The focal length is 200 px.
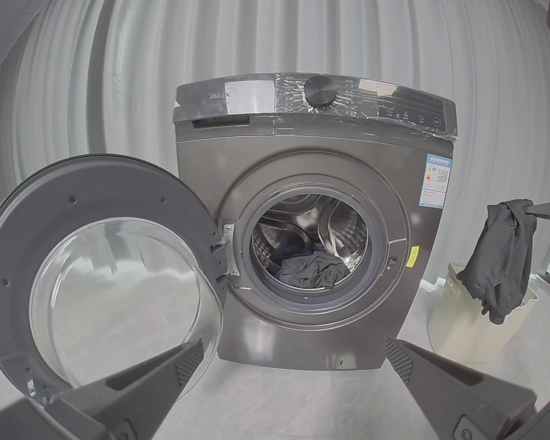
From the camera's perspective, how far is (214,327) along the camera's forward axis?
30.0cm

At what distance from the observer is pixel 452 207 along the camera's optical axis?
0.841 metres

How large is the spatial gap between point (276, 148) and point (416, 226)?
34.1 centimetres

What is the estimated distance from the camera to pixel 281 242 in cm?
79.3

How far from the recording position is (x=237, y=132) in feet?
1.196

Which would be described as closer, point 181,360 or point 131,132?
point 181,360

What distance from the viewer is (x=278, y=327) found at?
1.631ft

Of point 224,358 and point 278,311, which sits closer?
point 278,311

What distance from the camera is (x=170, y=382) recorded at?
0.197ft

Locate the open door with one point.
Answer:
(95, 265)

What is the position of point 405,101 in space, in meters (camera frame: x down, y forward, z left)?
(-0.235, 0.299, -0.243)

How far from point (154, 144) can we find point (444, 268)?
1.880m

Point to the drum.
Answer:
[283, 239]

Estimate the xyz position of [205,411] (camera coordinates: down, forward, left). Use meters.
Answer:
(0.576, 0.413, 0.230)

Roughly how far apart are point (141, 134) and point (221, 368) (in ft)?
3.886

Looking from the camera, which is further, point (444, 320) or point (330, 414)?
point (444, 320)

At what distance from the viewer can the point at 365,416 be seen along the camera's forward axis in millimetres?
370

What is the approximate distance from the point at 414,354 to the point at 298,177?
35.9 centimetres

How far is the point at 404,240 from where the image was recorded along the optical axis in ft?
1.256
